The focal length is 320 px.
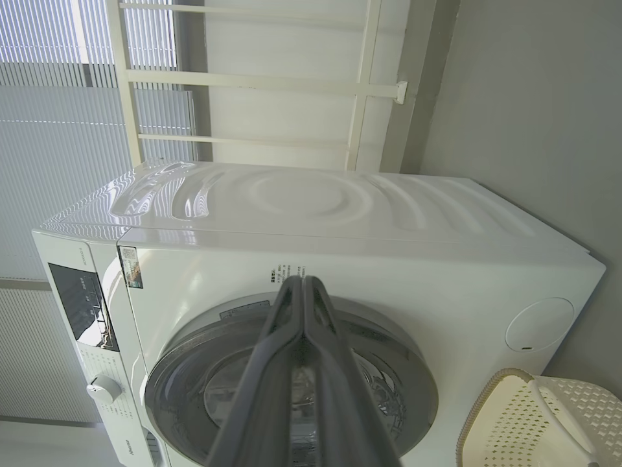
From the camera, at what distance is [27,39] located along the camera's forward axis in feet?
3.764

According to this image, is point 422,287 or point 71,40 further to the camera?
point 71,40

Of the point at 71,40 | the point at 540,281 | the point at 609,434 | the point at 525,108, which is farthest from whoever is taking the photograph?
the point at 71,40

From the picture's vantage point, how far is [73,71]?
120.9 centimetres

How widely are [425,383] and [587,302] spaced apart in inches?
11.12

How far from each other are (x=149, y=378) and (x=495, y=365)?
555 millimetres

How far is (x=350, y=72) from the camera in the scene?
1216 millimetres

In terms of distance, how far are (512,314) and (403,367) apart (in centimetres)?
19.1

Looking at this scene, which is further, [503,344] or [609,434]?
[503,344]

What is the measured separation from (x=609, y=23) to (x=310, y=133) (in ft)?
3.037

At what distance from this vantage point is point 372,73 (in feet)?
4.127

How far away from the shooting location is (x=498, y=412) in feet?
1.777

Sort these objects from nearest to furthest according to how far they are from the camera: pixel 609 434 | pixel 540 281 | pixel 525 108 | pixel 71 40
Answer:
pixel 609 434 → pixel 540 281 → pixel 525 108 → pixel 71 40

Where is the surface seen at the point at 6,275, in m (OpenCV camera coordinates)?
(-1.577, 0.214, 1.508)

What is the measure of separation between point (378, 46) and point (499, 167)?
75.8 cm

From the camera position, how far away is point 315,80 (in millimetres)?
1186

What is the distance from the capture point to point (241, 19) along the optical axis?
1133 mm

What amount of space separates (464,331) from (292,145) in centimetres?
100.2

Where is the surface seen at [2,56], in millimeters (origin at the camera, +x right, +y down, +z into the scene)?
(-1197, -693, 1171)

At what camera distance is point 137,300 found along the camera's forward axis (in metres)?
0.431

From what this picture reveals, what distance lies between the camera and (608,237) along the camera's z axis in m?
0.470

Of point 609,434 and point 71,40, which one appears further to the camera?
point 71,40

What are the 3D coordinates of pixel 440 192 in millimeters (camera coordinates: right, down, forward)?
(278, -88, 711)
